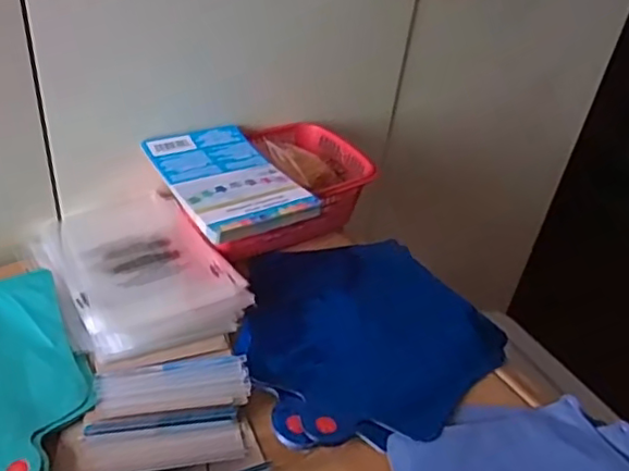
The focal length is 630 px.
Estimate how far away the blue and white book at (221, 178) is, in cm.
62.9
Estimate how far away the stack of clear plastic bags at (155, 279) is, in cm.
63.6
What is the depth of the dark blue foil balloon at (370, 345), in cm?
56.6
